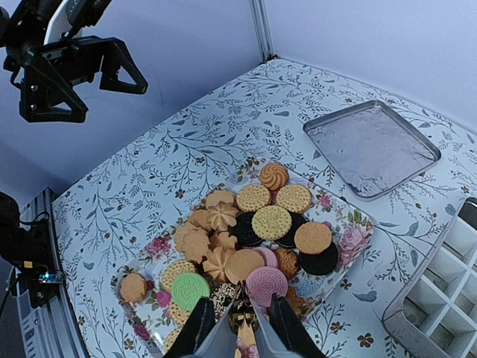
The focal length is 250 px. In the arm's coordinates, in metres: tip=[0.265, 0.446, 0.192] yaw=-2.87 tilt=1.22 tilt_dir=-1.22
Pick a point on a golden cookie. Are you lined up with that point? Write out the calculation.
Golden cookie: pixel (272, 220)
Where the gripper would land if lowered straight down: (280, 347)
Error right in the picture ≈ 0.005 m (measured parallel to the ground, though from here the point appears left of the landing spot)
Error up in the picture ≈ 0.145 m
Picture right, in the arm's axes = (cos(yaw), sin(yaw)) = (cos(-2.87), sin(-2.87)) = (-0.963, -0.268)
Picture up, in the arm's axes = (-sin(yaw), cos(yaw)) = (0.268, -0.963)
Move = error right · picture right + error up · picture up = 0.005 · (-0.963, -0.268) + 0.145 · (0.268, -0.963) = (0.034, -0.141) m
New position = tip + move = (0.265, 0.446) + (0.034, -0.141) = (0.299, 0.305) m
Length of the move = √(0.034² + (-0.141)²) = 0.145 m
Lined up (within 0.02 m)? 0.145 ≥ 0.02, so no
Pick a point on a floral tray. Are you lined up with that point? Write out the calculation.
Floral tray: pixel (150, 317)
Where the gripper would land if lowered straight down: (280, 347)
Error right in the picture ≈ -0.154 m
Error up in the picture ≈ 0.037 m
Picture right, in the arm's axes = (cos(yaw), sin(yaw)) = (cos(-2.87), sin(-2.87)) = (-0.963, -0.268)
Picture up, in the arm's axes = (-sin(yaw), cos(yaw)) = (0.268, -0.963)
Move = error right · picture right + error up · picture up = -0.154 · (-0.963, -0.268) + 0.037 · (0.268, -0.963) = (0.158, 0.006) m
New position = tip + move = (0.265, 0.446) + (0.158, 0.006) = (0.423, 0.452) m
Length of the move = √(0.158² + 0.006²) = 0.158 m
Lined up (within 0.02 m)? 0.158 ≥ 0.02, so no
